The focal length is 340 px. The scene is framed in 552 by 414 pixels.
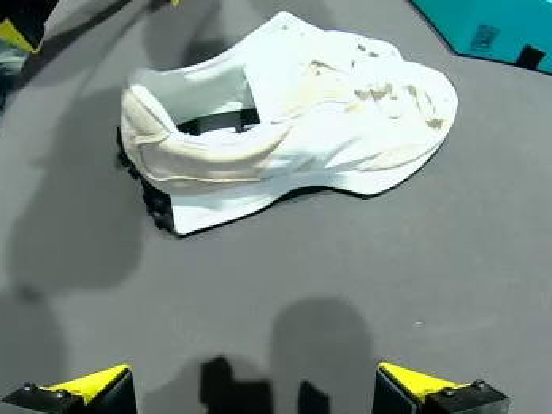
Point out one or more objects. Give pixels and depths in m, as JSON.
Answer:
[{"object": "white shoe", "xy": [279, 124], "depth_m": 0.195}]

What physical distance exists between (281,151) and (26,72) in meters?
0.431

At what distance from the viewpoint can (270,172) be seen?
0.224 metres

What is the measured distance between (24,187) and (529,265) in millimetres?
501

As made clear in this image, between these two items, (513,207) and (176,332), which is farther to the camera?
(513,207)

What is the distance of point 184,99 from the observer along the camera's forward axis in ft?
0.757

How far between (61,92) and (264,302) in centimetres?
34.7

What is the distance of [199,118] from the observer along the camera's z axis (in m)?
0.250

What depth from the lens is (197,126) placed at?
0.249 m

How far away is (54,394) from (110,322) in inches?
6.80

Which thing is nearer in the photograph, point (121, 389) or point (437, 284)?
point (121, 389)

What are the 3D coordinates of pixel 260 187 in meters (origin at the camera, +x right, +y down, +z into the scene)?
(-0.011, -0.014, 0.249)

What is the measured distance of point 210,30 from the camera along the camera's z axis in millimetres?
383

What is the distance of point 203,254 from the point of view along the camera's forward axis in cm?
24.7

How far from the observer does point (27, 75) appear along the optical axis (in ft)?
1.182

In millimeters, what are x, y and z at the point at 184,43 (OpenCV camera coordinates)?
(-107, -205, 370)

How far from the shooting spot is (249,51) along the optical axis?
8.57 inches

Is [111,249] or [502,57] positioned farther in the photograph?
[502,57]
